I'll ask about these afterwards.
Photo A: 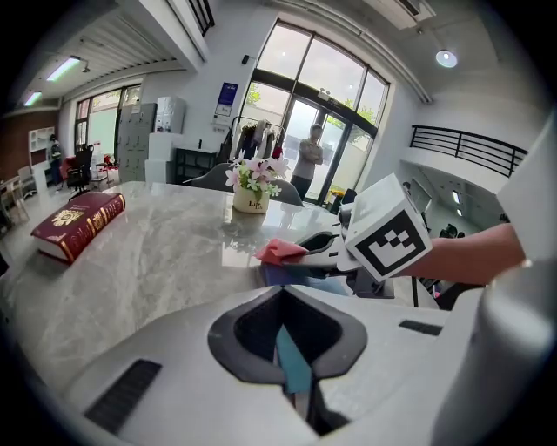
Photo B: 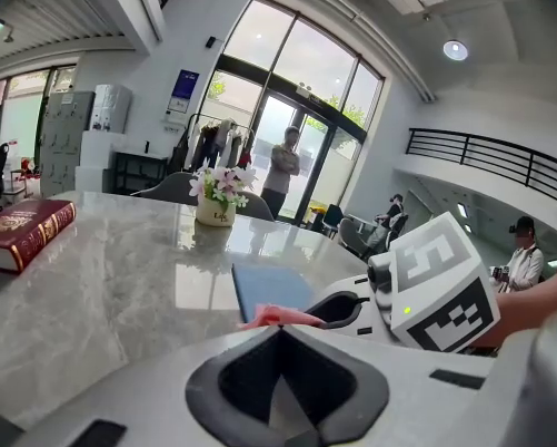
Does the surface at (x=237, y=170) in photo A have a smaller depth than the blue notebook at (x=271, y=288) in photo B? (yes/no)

No

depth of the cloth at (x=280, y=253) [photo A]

About 18.8 cm

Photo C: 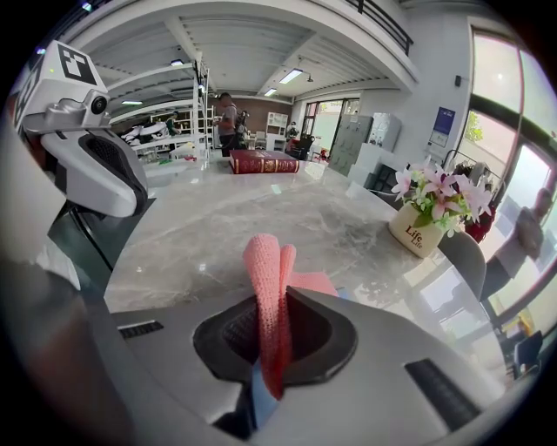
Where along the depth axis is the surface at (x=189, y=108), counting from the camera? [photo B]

About 221.9 cm

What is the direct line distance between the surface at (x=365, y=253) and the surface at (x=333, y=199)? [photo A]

About 362.0 cm

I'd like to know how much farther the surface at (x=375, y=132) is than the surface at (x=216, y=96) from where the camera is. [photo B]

About 95.4 cm

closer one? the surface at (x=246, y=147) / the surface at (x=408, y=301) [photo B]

The surface at (x=408, y=301)

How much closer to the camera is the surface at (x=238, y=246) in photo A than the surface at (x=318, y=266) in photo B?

19.8 cm

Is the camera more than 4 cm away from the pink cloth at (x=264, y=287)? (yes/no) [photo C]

Yes

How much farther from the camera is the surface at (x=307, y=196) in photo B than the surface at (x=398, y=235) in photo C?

351.1 cm

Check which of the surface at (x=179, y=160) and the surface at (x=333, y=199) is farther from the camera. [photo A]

The surface at (x=333, y=199)

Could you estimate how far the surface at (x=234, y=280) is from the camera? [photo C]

About 13.3 cm

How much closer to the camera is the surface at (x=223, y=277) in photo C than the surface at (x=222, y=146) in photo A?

212.3 cm

